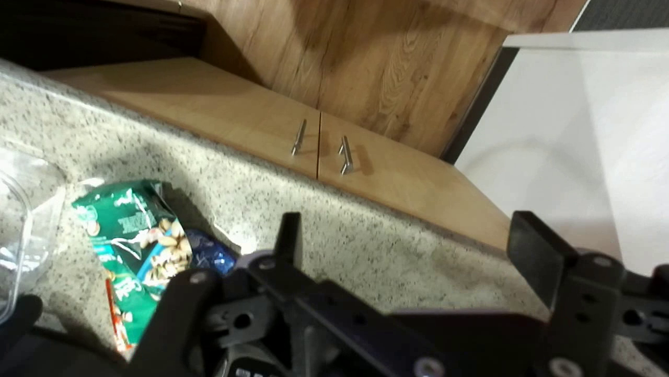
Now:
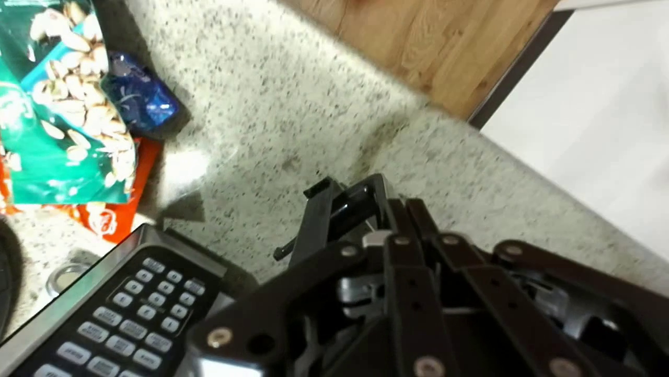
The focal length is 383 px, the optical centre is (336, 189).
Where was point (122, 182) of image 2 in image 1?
hidden
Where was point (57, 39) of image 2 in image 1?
[156, 242]
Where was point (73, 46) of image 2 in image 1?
[166, 243]
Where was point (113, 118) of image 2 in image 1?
hidden
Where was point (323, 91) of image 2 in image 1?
[336, 229]
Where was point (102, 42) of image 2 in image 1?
[184, 235]
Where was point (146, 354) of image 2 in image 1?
out of view
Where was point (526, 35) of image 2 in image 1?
[483, 69]
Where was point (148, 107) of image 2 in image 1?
[216, 262]
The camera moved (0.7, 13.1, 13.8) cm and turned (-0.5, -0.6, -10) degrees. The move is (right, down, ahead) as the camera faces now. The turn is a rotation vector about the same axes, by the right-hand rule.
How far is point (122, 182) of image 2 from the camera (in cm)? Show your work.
Match in image 1: hidden, so can't triangulate
Depth ~ 30.8 cm
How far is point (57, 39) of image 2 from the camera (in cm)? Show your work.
Match in image 1: (156, 242)
Lens distortion: small
With the camera's turn undone = (156, 242) rotated by (0.5, 0.6, 10) degrees = (155, 207)
Disparity in y = 207 - 39 = 168 px
Pixels from centre = 207 - 189 = 18 px
Depth = (focal length * move down - pixels from centre * move ahead) / disparity = (383 * 13.1 - 18 * 13.8) / 168 = (5017.3 - 248.4) / 168 = 4768.9 / 168 = 28.4 cm
